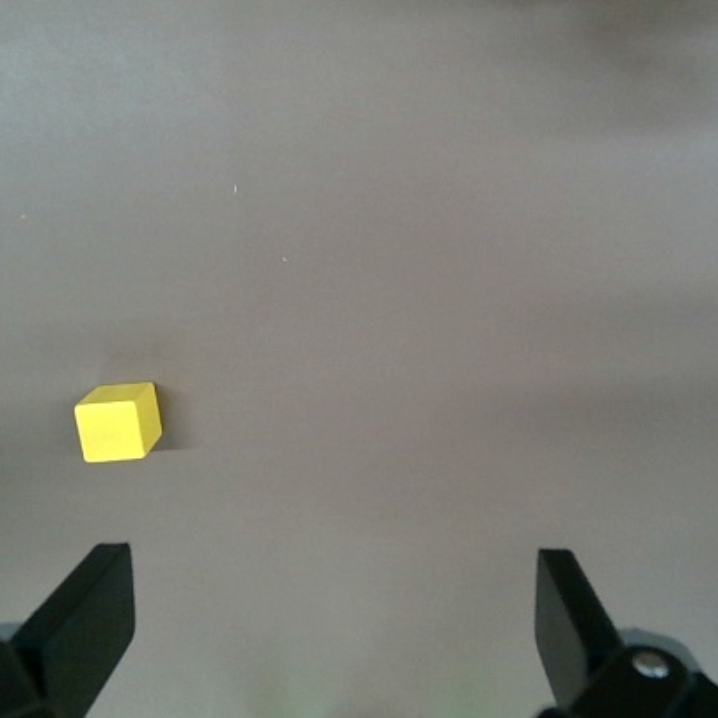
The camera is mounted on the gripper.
Operator: Figure out the distance from the fingertips to the yellow block seen at <119, 414>. Measure in centimeters. Leave out the unit.
Robot: 42.3
